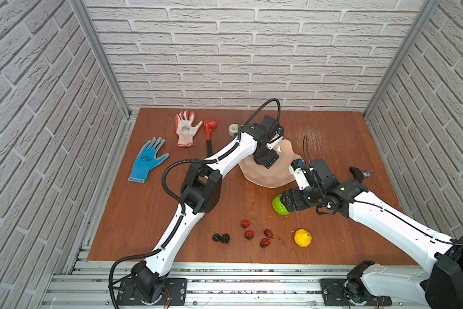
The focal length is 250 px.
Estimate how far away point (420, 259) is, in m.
0.467
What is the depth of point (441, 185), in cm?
82.9
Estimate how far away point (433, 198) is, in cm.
86.1
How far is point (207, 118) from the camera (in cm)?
122.7
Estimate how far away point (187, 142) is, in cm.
111.0
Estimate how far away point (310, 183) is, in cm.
67.9
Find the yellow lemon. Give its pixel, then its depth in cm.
(303, 238), 81.8 cm
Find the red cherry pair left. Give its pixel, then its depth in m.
(245, 223), 0.871 m
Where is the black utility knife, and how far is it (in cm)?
(358, 175), 101.5 cm
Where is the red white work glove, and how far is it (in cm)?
(186, 128), 116.1 cm
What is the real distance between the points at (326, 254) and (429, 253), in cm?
44.1
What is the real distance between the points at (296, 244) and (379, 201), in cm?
38.0
